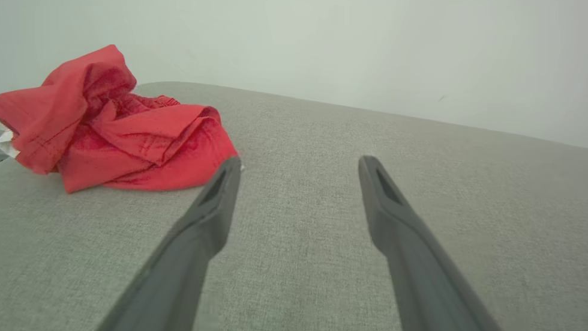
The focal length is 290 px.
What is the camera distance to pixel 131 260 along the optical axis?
0.686ft

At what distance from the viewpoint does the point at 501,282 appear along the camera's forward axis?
8.81 inches

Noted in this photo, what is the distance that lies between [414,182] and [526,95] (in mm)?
527

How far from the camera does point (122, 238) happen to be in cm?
22.1

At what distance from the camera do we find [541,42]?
22.21 inches

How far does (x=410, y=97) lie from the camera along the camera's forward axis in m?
0.645

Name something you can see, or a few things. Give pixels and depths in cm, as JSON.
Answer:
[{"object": "crumpled red cloth garment", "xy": [109, 121], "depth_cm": 24.1}]

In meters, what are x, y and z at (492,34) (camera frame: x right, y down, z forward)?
(0.403, -0.265, 0.566)

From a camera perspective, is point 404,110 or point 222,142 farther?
point 404,110

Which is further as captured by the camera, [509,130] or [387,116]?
[509,130]

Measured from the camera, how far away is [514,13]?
54.4 cm

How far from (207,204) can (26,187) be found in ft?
0.905

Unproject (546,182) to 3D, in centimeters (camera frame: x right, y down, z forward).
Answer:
(31.0, 2.2, 34.5)

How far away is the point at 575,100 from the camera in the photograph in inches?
24.21

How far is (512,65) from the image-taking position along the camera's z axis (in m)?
0.592

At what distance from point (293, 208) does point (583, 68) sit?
738 mm

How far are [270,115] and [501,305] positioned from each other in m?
0.321

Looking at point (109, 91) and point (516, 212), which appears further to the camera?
point (516, 212)
